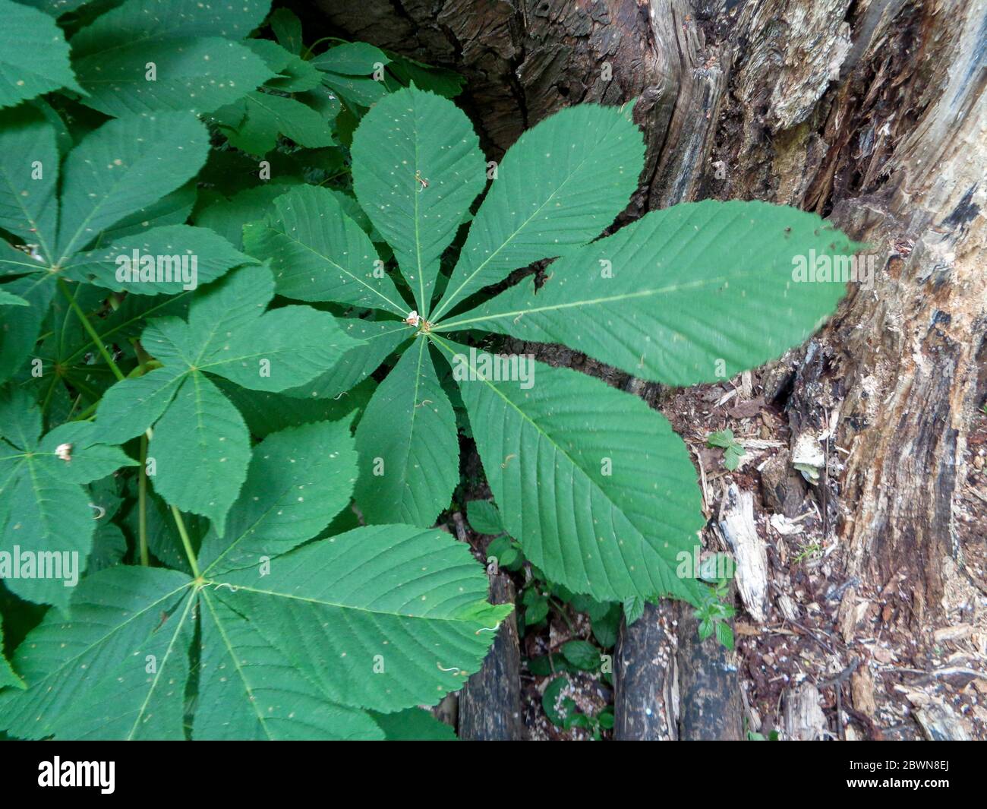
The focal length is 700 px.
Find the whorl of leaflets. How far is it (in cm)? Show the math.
Pixel: (589, 304)
Edges: (293, 191), (698, 492)
Apparent size = sqrt((698 - 293)**2 + (492 - 191)**2) = 505 px
Physical size ~ 22.2 cm
Depth = focal length * physical size / apparent size = 700 * 22.2 / 505 = 30.8 cm
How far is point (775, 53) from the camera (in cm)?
41.1
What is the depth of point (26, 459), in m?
0.270
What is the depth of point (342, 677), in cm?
26.1
